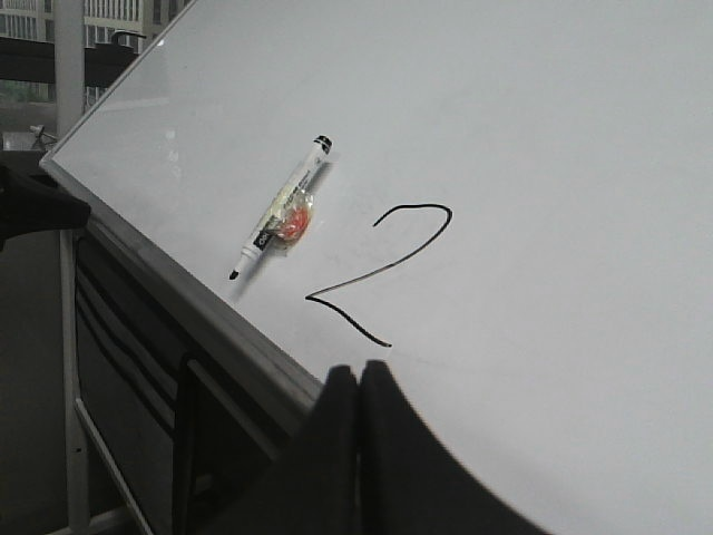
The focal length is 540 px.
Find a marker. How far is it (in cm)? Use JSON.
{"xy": [305, 172], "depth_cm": 43.6}
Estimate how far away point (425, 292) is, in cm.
34.5
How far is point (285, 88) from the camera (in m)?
0.566
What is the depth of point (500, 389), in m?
0.288
